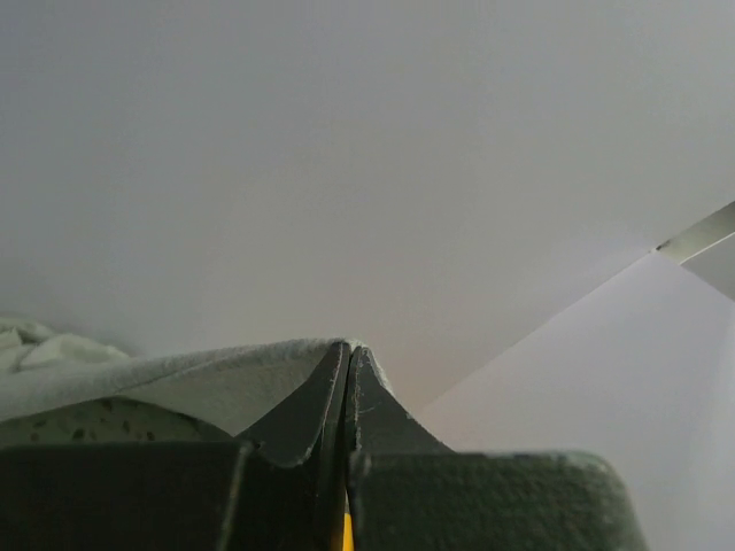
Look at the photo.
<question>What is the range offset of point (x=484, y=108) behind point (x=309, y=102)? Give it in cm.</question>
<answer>9.2 centimeters.</answer>
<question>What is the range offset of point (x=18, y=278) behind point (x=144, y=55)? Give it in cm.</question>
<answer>9.7 centimeters.</answer>
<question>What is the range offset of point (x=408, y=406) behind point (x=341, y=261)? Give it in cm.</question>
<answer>38.5 centimeters.</answer>
